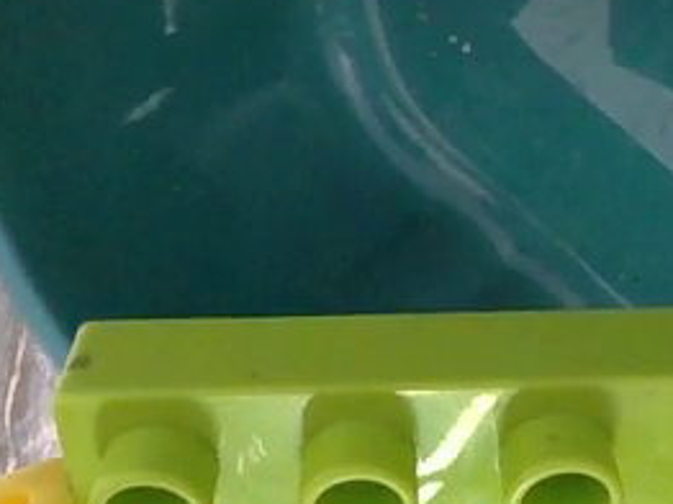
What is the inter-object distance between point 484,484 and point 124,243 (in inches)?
2.36

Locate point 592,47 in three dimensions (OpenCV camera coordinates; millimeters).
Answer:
(35, -28, 135)

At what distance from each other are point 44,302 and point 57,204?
0.037 ft

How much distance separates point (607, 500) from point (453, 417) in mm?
14

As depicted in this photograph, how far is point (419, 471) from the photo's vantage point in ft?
0.278

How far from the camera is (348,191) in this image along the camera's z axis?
0.481 feet

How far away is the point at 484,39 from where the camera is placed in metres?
0.143

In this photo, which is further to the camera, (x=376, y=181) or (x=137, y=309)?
(x=376, y=181)

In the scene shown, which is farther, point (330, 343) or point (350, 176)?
point (350, 176)

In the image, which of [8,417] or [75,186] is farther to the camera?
[8,417]

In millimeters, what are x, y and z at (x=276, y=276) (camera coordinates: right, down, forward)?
(-8, 3, 137)

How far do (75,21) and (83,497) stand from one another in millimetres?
55

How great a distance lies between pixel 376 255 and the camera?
14.3 cm

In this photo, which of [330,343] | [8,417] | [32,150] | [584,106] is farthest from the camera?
[8,417]

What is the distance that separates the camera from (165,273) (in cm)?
13.0

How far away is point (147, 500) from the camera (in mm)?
86

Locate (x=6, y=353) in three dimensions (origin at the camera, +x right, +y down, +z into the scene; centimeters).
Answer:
(-7.9, 2.4, 25.5)

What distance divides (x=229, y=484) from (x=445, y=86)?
80mm

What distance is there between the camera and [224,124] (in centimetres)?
13.8

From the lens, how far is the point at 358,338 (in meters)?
0.085

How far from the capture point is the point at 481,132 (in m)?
0.149

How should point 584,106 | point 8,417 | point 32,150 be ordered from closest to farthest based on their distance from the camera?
1. point 32,150
2. point 584,106
3. point 8,417

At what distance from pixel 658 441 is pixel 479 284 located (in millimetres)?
66
